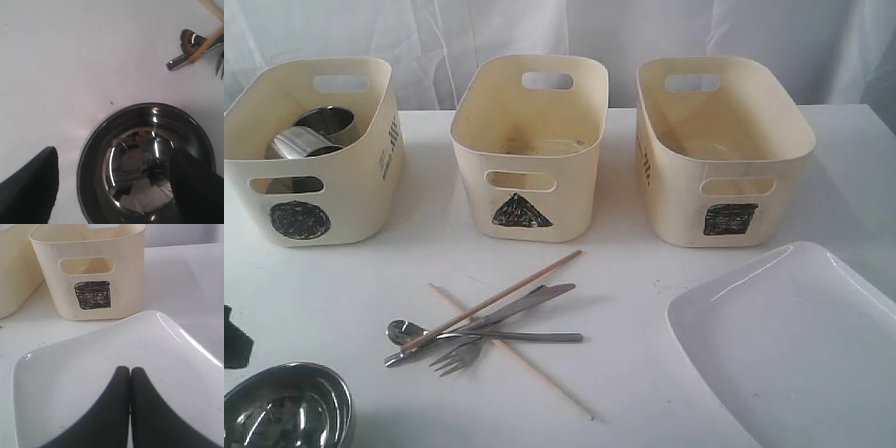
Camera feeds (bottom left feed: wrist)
Would the plate near (69,373) remain out ahead of the end effector after it moves 13 inches forward? (yes/no)

No

Am I to the right of the plate near (69,373), meaning I should slide left? (yes/no)

Yes

